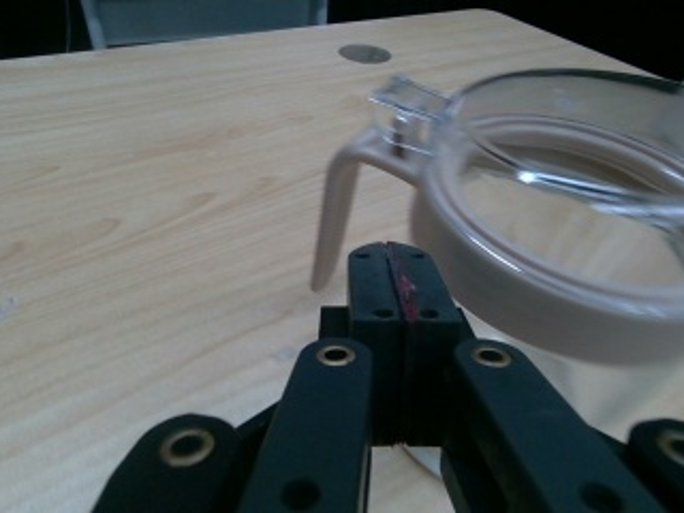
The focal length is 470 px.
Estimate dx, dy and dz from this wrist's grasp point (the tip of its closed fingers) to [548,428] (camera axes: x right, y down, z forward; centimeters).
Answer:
(1.6, 1.3, -5.7)

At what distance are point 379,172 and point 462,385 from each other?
22.5 centimetres

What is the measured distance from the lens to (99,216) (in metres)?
0.231

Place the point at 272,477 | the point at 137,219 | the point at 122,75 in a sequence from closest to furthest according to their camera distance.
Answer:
1. the point at 272,477
2. the point at 137,219
3. the point at 122,75

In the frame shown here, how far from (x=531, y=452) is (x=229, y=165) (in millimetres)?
251

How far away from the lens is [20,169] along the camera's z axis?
254 millimetres

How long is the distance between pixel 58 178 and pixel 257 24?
4.869ft

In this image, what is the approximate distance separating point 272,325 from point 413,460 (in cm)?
7.5

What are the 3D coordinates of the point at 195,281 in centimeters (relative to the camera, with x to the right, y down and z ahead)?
(-6.5, 1.1, 20.5)

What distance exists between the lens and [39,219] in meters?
0.226

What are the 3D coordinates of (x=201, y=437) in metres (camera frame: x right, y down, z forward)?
(-0.017, 0.023, 0.058)

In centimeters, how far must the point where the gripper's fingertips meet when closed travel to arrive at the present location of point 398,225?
13.7

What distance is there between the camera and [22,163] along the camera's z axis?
0.258 metres

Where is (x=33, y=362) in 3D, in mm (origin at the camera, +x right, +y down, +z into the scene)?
(-114, 39, 169)

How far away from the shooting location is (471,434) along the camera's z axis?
6.9 cm

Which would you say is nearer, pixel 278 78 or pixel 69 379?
pixel 69 379

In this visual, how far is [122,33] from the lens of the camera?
1378mm

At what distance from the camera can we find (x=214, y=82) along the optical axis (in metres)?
0.356

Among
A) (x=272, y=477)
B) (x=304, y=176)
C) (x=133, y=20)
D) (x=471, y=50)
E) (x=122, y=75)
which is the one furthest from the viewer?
(x=133, y=20)

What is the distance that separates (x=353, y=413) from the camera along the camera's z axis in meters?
0.060

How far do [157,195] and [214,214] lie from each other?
36 millimetres

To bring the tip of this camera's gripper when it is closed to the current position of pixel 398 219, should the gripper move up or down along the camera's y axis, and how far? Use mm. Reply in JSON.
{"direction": "up", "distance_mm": 28}

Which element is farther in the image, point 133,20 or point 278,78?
point 133,20

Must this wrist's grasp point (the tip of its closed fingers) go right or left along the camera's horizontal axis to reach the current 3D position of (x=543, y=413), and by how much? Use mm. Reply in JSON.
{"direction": "right", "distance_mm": 17}

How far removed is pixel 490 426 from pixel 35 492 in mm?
144

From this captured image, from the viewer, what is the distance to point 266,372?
0.572 feet

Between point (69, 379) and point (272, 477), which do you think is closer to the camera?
point (272, 477)
